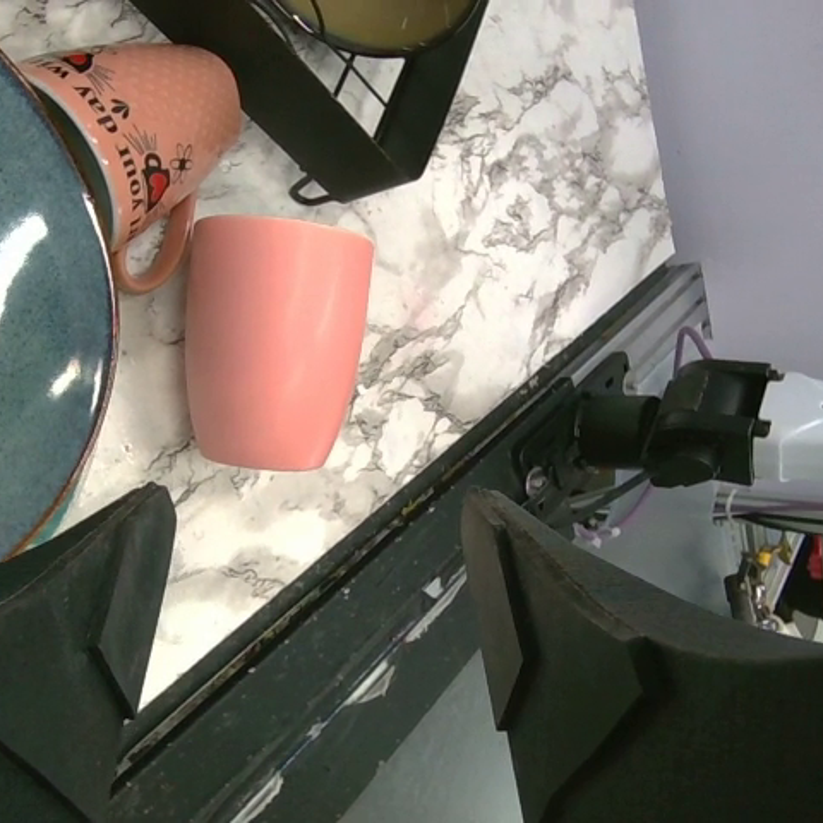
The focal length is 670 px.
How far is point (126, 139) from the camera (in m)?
0.228
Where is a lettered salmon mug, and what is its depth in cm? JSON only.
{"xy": [144, 115], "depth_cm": 23.6}
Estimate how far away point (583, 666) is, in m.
0.076
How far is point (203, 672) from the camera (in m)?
0.341
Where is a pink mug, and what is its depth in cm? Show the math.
Location: (278, 287)
Edge pixels: (256, 467), (286, 220)
Size in pixels = sqrt((286 - 256)^2 + (467 - 220)^2) = 249 px
Physical size ≈ 10.2 cm
Depth = focal length * physical size / size in pixels = 670 * 10.2 / 249 = 27.4 cm
